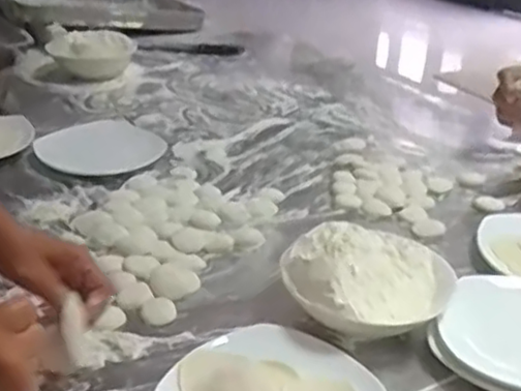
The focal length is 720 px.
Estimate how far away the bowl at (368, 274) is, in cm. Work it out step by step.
Edge pixels: (282, 278), (457, 278)
Real size ≈ 17.6 cm
Apparent size = 457 - 282 = 175 px
Depth = focal length · real size / apparent size = 720 · 17.6 / 175 = 72.4 cm
